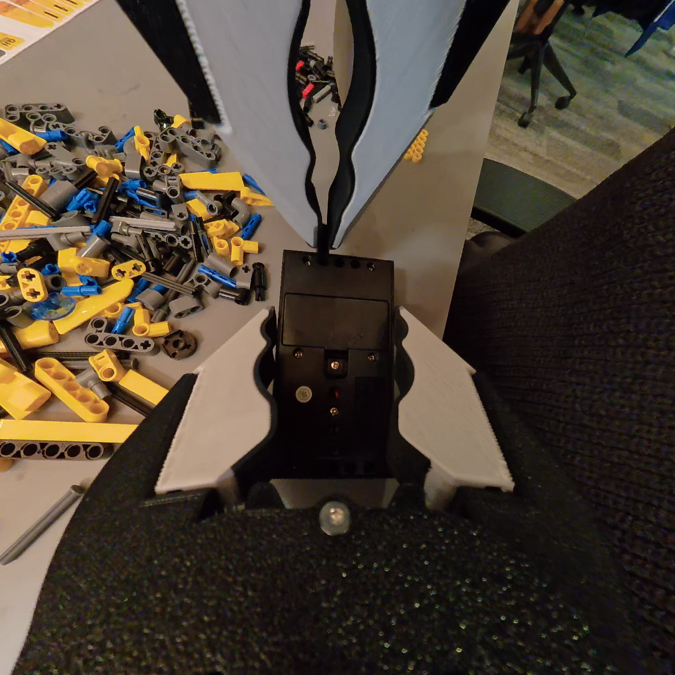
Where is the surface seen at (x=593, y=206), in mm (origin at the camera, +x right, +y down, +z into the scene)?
(147, -75, 163)

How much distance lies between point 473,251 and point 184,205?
28.1 cm

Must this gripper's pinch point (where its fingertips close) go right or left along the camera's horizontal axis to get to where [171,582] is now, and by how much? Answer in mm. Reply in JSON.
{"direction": "left", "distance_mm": 26}

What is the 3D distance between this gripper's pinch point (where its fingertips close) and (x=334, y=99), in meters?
0.21

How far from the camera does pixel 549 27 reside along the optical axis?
1441 millimetres

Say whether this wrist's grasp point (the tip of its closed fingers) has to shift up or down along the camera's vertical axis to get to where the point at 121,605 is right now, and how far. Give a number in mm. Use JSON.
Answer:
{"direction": "down", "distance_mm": 54}

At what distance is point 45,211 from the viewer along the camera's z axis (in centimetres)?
15.0

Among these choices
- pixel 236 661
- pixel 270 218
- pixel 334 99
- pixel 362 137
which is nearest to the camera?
pixel 236 661

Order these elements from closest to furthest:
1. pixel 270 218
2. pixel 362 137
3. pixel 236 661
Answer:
pixel 236 661
pixel 362 137
pixel 270 218

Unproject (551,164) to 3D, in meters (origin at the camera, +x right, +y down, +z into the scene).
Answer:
(1.133, -0.917, 1.502)

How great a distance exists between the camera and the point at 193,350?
14.9cm

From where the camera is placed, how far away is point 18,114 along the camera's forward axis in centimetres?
17.2

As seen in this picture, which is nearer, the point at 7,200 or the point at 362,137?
the point at 362,137

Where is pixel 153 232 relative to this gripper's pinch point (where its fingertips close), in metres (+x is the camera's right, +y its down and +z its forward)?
(-0.108, -0.047, 0.014)

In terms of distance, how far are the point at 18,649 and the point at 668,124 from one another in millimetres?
3335

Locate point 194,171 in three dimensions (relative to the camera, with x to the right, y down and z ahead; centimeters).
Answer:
(-9.7, -11.3, 19.2)

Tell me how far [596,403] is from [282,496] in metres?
0.15

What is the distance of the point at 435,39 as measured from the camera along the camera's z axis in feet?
0.22

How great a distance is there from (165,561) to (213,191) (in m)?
0.20

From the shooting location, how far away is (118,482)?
6.1 cm

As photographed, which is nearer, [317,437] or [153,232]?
[317,437]

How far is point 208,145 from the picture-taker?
0.19 metres

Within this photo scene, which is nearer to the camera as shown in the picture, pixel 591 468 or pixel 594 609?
pixel 594 609

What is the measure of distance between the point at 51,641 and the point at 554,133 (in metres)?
2.35

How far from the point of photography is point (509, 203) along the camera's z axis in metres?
0.34

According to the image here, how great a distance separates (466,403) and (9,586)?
0.603 ft

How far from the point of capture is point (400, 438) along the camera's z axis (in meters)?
0.07
